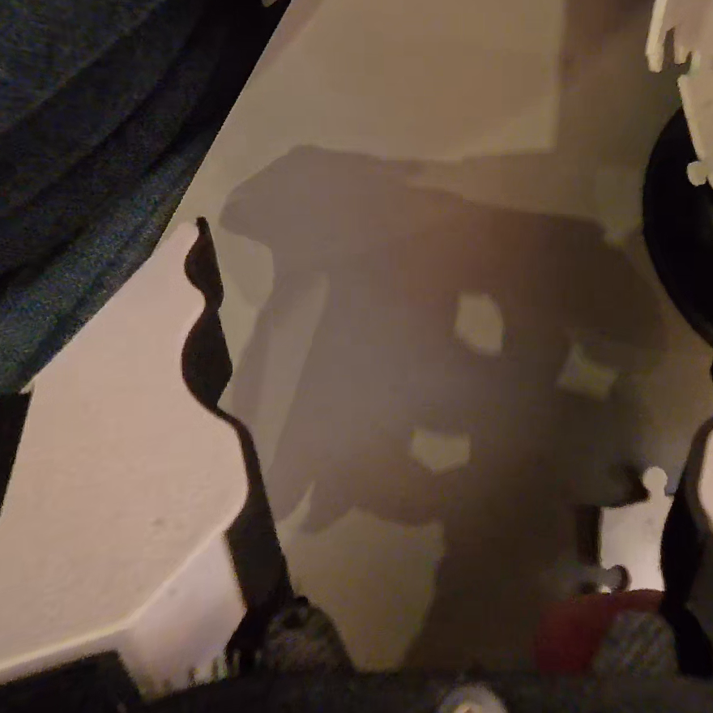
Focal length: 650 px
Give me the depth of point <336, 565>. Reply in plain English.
About 148 millimeters.

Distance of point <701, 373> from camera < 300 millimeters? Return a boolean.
True

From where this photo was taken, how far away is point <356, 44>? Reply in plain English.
168 millimeters from the camera.

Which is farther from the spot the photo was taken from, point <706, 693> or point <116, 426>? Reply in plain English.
The farther one is point <116, 426>.

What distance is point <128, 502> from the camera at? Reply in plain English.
Looks like 79 millimeters.

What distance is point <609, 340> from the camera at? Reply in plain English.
Its depth is about 150 millimeters.

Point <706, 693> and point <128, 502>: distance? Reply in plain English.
That's roughly 59 millimeters.

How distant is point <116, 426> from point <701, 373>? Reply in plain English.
It comes to 127 millimeters.

